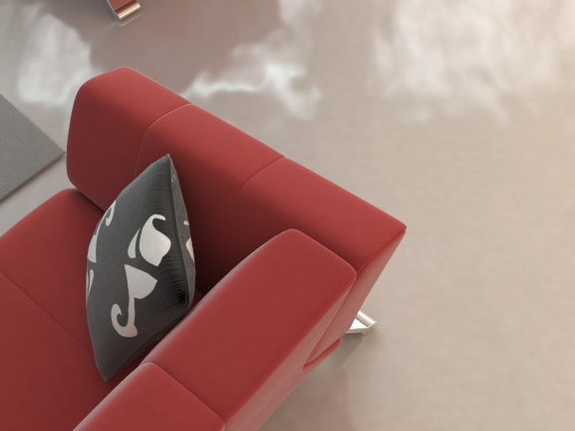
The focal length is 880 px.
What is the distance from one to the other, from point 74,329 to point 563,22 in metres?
2.11

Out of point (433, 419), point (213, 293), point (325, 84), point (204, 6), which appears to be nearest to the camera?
point (213, 293)

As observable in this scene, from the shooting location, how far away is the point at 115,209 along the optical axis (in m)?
2.08

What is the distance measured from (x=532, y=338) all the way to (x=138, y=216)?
1.21m

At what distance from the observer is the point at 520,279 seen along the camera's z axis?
8.71 feet

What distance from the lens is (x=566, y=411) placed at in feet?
7.98

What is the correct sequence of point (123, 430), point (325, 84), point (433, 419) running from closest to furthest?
point (123, 430) < point (433, 419) < point (325, 84)

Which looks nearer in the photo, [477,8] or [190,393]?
[190,393]

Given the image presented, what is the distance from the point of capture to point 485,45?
3194 millimetres

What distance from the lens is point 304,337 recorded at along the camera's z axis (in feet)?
5.79

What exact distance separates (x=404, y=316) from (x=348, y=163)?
574 mm

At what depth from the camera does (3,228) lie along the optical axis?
2797mm

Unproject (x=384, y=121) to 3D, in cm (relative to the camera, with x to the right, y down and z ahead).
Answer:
(33, -32, 301)

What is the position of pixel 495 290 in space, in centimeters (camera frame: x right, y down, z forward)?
(60, 21, 264)

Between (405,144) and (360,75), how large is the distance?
341mm

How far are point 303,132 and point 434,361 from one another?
35.5 inches

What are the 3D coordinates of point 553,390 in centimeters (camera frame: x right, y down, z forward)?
(71, 46, 246)

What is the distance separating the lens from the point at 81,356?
6.99 feet

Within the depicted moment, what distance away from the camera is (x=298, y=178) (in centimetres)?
201

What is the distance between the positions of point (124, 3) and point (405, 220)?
1.40 meters

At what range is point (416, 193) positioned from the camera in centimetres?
284

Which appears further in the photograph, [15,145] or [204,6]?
[204,6]

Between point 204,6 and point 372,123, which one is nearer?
point 372,123
